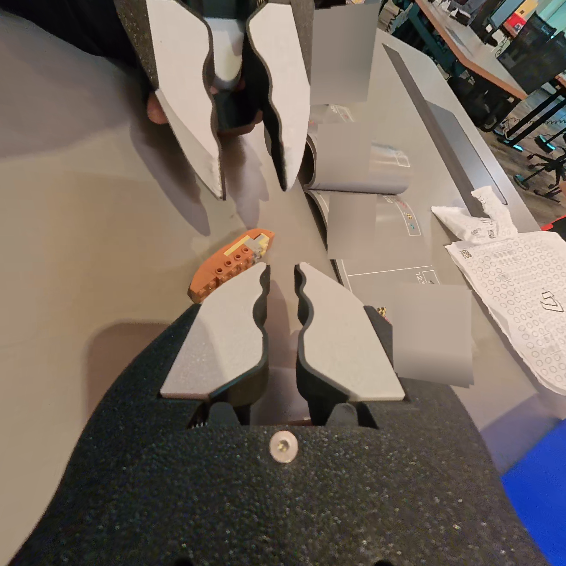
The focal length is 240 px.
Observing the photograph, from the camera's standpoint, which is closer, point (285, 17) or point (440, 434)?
point (440, 434)

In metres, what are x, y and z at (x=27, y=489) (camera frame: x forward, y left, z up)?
(0.097, 0.104, -0.084)

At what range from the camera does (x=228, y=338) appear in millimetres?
80

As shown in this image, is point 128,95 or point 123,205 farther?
point 128,95

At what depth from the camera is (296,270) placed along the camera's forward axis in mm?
120

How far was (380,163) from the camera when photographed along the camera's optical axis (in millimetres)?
243

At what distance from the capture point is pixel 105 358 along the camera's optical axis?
124 millimetres

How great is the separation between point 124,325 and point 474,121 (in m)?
3.233

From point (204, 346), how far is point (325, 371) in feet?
0.127

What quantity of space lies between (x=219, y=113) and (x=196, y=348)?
0.536 ft

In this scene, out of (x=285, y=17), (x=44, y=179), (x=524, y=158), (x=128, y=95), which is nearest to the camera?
(x=285, y=17)

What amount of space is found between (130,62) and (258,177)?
0.506 ft

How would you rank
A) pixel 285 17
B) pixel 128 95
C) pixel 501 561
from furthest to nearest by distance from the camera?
pixel 128 95 > pixel 285 17 > pixel 501 561

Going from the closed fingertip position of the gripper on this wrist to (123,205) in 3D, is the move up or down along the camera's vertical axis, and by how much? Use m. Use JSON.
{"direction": "up", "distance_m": 0.043}

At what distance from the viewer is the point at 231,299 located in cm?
9.7

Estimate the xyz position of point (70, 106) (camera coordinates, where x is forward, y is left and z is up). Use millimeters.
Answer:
(179, 160, 133)

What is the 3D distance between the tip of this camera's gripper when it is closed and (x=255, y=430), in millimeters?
101

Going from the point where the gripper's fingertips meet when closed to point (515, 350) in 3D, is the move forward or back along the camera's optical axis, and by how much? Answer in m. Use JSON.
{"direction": "forward", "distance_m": 0.104}

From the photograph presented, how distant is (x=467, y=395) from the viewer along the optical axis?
200mm

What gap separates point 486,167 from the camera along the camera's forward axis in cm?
44.3

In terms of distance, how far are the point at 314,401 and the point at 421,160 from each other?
16.20 inches

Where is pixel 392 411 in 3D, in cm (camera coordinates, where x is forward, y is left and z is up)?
(6.0, -2.8, -3.3)

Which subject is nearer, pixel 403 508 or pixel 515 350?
pixel 403 508

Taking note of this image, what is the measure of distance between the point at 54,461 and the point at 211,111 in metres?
0.176

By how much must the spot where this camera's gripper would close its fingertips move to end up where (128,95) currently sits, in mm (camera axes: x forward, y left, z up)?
(60, 133, 151)

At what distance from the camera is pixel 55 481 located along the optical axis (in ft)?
0.329

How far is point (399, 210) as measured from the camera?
0.257m
